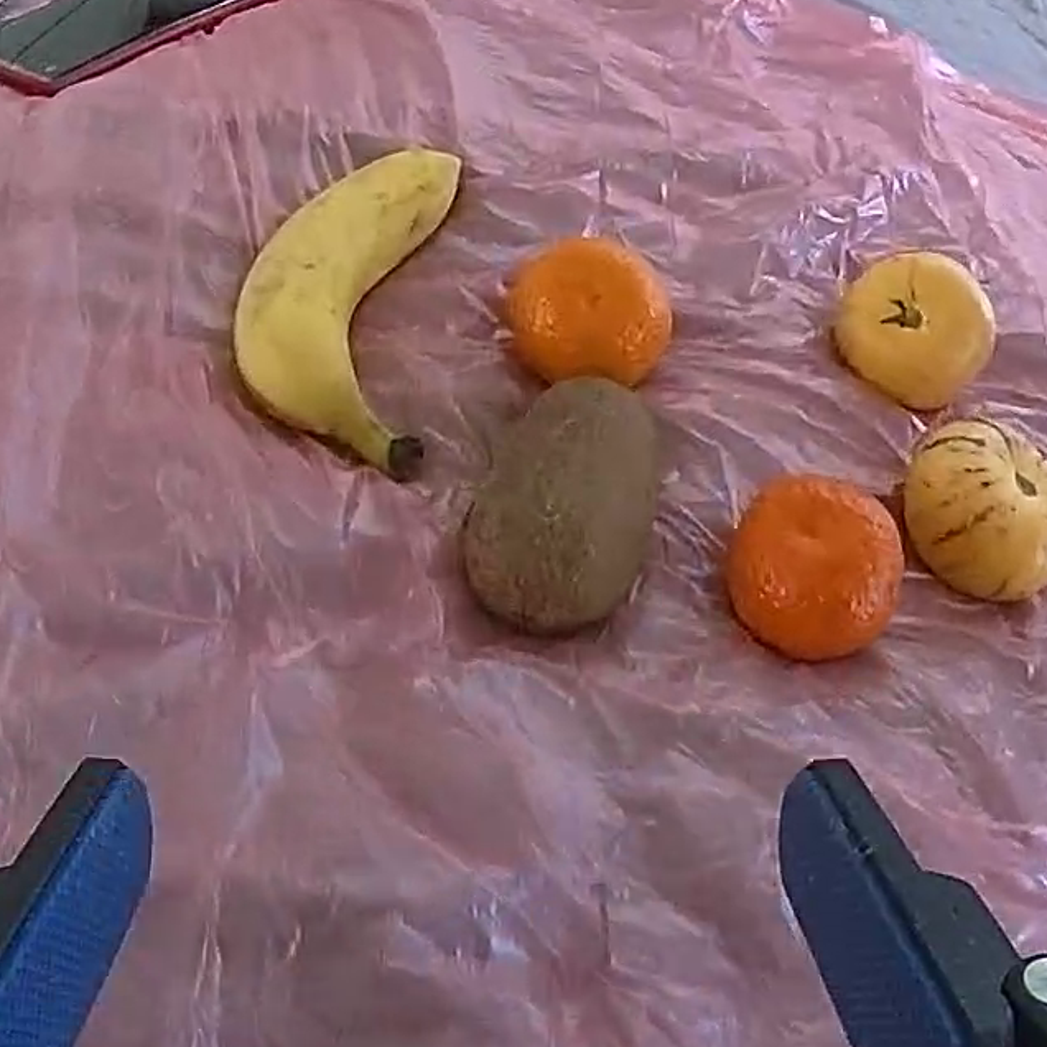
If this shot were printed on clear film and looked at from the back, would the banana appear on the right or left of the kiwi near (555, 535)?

Right.

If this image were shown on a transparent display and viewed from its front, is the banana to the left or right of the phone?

Right.

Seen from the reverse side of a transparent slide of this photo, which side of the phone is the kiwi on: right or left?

Left.

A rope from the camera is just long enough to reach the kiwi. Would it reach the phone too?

No.

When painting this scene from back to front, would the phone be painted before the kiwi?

Yes.

